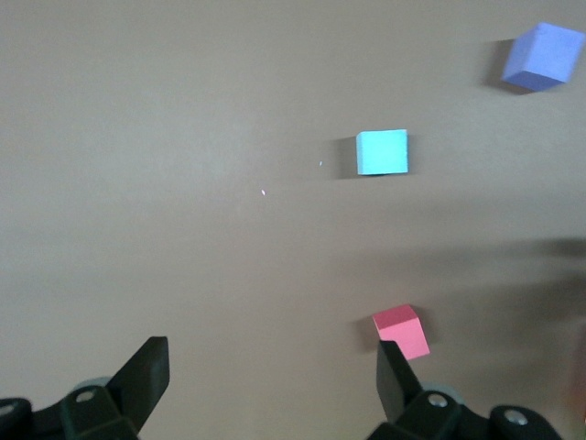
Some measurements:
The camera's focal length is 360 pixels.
Determine the physical width of the light pink block. Report lengths in centimeters.
=> about 5.9 centimeters
